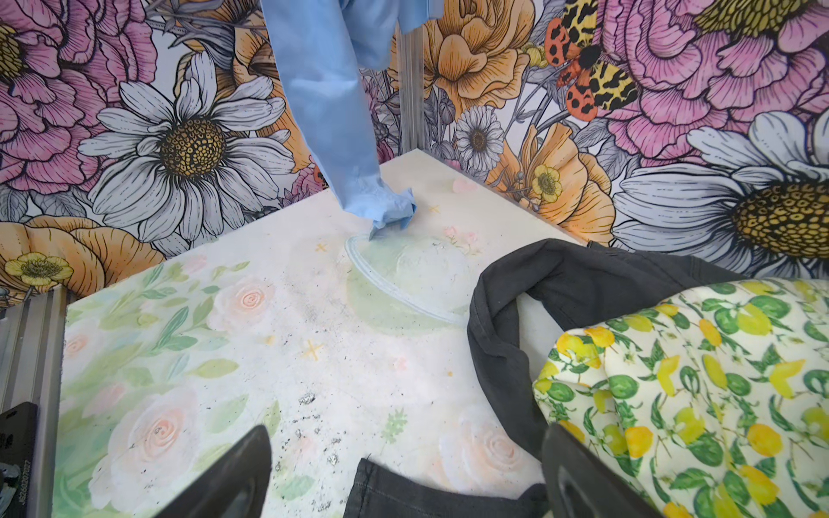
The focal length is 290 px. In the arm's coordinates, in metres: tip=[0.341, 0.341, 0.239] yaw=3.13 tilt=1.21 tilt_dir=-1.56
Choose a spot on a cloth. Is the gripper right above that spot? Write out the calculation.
Cloth: pixel (591, 285)
Going straight down, the gripper lands at: (419, 516)
Gap right in the picture ≈ 0.217 m
Gap up in the picture ≈ 0.199 m
Picture right, in the arm's axes = (cos(yaw), sin(yaw)) = (cos(3.13), sin(3.13)) = (-1.000, 0.012)
Picture up, in the arm's axes = (-sin(yaw), cos(yaw)) = (-0.012, -1.000)
Move = gap right × picture right + gap up × picture up = 0.217 × (-1.000, 0.012) + 0.199 × (-0.012, -1.000) = (-0.219, -0.196) m
Goal = tip + move = (0.341, 0.341) + (-0.219, -0.196) = (0.122, 0.145) m
Length of the move = √((-0.219)² + (-0.196)²) = 0.294 m
Lined up (within 0.02 m)? 0.294 ≥ 0.02, so no
